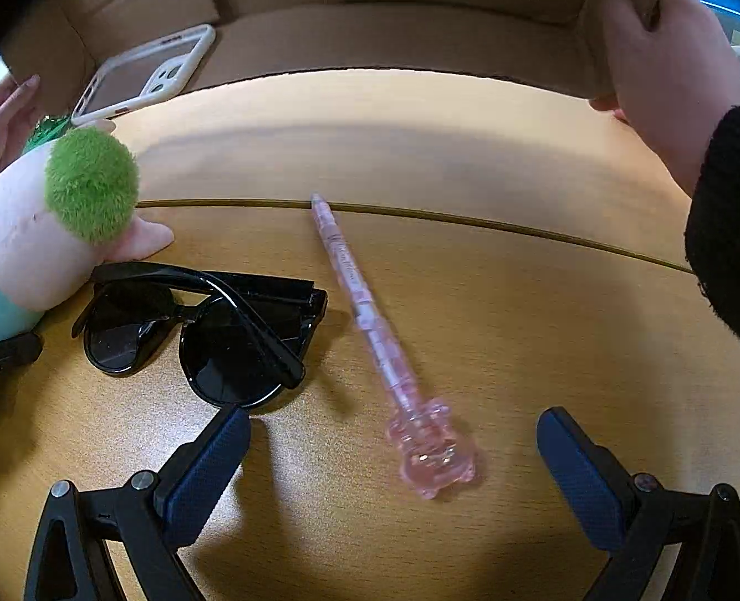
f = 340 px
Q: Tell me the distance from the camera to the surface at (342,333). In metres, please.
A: Approx. 0.136 m
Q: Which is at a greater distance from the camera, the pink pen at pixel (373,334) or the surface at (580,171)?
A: The surface at (580,171)
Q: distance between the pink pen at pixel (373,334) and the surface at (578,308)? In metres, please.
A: Approx. 0.097 m
